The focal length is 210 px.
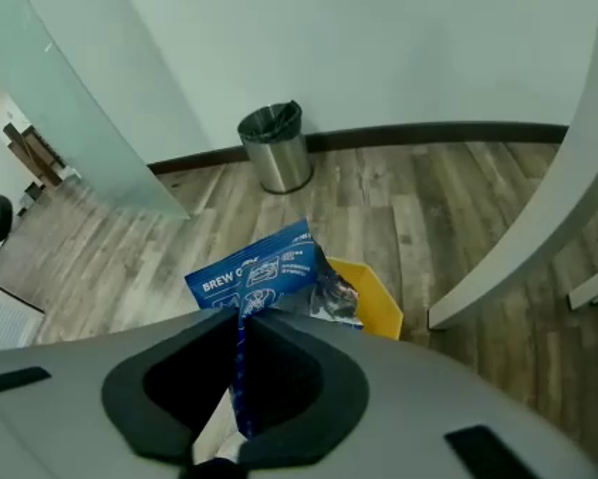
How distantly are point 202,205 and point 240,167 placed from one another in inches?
11.38

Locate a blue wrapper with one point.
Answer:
(259,269)

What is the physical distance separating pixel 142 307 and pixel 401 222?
987 millimetres

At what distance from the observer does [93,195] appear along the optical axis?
52.02 inches

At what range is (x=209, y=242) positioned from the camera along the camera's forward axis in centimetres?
81.2

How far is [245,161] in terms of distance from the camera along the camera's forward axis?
3.459 feet

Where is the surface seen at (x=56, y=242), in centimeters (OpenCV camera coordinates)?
(-194.7, 13.1, 107.5)

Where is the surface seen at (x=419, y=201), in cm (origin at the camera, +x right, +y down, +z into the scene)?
(42.7, -12.0, 73.4)

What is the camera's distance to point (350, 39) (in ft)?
1.808

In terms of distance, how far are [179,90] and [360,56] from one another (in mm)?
776

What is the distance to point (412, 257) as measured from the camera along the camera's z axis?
0.643m

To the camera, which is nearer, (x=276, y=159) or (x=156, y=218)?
(x=276, y=159)

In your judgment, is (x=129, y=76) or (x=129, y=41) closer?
(x=129, y=41)

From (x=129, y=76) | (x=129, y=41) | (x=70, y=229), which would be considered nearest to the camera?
(x=129, y=41)

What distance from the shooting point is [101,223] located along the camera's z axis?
1050mm

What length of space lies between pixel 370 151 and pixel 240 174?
618mm

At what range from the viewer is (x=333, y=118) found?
0.828 metres

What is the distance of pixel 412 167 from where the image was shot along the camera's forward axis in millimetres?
814
